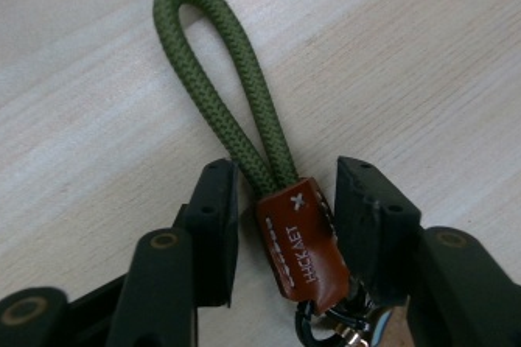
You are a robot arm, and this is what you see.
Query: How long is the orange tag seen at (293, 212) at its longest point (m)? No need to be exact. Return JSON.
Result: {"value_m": 0.04}
